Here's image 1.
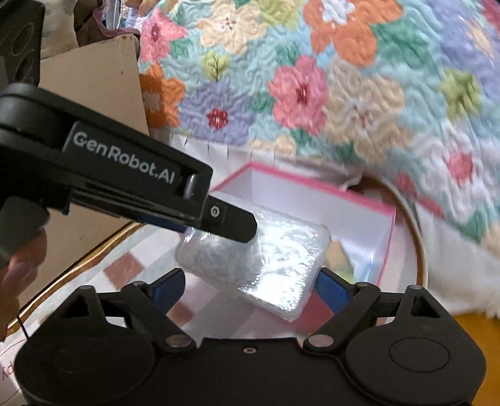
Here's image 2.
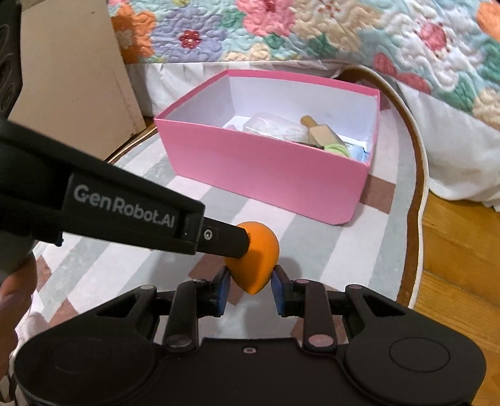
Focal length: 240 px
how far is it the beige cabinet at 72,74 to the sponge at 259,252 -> It's about 456 millimeters.
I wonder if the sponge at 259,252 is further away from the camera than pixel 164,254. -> No.
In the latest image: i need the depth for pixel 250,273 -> Depth: 125 millimeters.
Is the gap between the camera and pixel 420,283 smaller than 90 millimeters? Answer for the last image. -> No.
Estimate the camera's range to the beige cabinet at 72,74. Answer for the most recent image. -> I'd say 300 millimeters.
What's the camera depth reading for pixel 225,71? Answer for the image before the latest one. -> Its depth is about 421 millimeters.
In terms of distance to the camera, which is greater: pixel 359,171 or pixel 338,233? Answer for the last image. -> Pixel 338,233.
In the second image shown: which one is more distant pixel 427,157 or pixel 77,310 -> It would be pixel 427,157.
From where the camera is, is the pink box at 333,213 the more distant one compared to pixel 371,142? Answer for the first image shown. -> Yes.
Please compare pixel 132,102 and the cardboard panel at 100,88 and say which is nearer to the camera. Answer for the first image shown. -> the cardboard panel at 100,88
